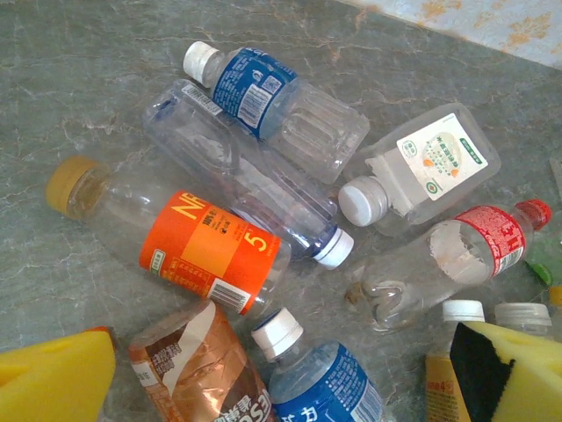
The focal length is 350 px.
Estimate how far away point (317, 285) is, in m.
0.290
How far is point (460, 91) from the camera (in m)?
0.431
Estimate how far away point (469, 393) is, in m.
0.085
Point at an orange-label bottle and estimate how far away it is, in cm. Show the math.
Position in the image: (199, 246)
Endpoints: (154, 224), (265, 279)
Size in pixels = √((265 - 154)² + (279 - 224)²) = 124 px
Physical size ≈ 7.5 cm
Distance from the camera = focal length · physical size / size in pixels = 350 · 7.5 / 124 = 21.2 cm
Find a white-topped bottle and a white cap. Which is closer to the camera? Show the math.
White-topped bottle: at (407, 178), depth ≈ 28.9 cm
White cap: at (279, 331), depth ≈ 22.3 cm
Compare the depths: 22.3 < 28.9
Closer: white cap
